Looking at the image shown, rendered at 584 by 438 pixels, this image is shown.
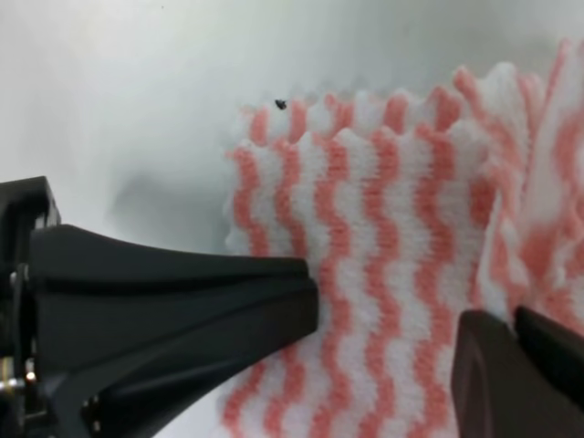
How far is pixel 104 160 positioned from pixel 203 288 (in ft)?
0.31

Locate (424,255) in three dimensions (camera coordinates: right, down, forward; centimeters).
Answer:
(3.8, 0.5, 14.8)

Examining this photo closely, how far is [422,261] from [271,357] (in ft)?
0.18

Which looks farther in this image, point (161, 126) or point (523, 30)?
point (161, 126)

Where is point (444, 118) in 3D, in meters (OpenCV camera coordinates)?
(0.044, -0.032, 0.150)

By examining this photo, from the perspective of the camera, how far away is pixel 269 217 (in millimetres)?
169

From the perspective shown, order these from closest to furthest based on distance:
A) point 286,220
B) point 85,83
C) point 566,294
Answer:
point 566,294
point 286,220
point 85,83

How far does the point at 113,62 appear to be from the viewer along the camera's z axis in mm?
201

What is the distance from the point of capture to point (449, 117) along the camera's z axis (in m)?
0.15

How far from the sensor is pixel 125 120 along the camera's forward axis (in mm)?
200

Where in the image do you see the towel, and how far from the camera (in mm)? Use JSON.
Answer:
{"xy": [392, 229], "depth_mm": 152}

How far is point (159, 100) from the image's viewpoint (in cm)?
19.3

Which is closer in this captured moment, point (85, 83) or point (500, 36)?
point (500, 36)

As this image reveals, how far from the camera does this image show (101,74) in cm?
20.3

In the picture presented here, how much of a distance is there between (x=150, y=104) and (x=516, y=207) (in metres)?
0.13

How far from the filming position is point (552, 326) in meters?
0.11

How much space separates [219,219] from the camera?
185 millimetres
